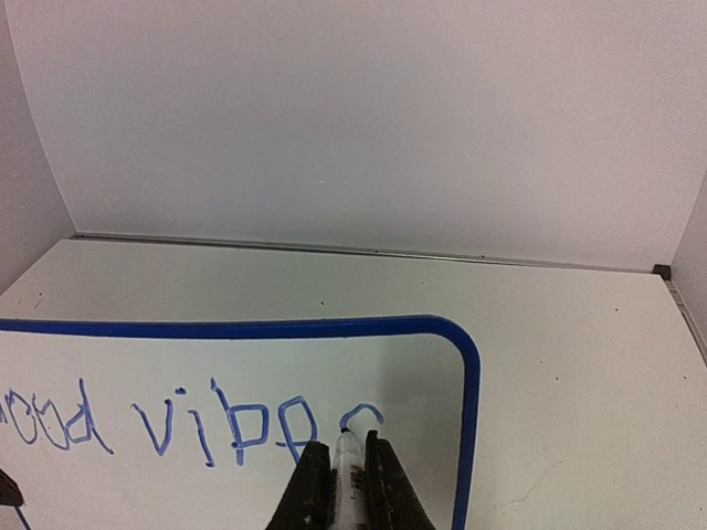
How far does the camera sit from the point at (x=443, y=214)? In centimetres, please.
around 49.9 cm

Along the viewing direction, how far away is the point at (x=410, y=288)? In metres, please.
around 0.457 m

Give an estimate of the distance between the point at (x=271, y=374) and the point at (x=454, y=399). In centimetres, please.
around 6.6 cm

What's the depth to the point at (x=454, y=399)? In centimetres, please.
around 12.8 cm

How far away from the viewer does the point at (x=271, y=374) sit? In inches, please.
around 5.1 in

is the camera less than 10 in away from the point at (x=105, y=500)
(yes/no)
yes

